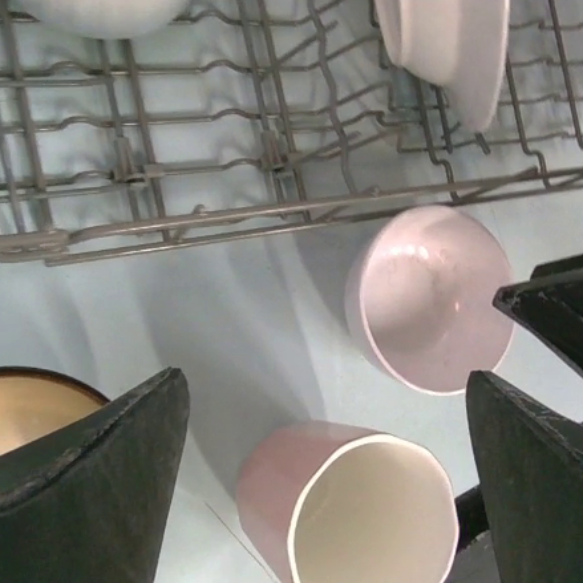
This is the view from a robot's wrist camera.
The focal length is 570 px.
Input: in this photo, which way does the pink mug have to slide to end up at the white plate @ (445, 28): right or left?
Output: right
Input: Which side of the image should the white bowl @ (430, 331) move toward to become horizontally centred?
Output: left
Input: Going by the picture alone, is the white plate @ (445, 28) up or down from the white bowl @ (430, 331)? One word.
Output: up
Input: For moving the white bowl @ (430, 331) to the pink mug, state the direction in the image: up or down.
Output: down
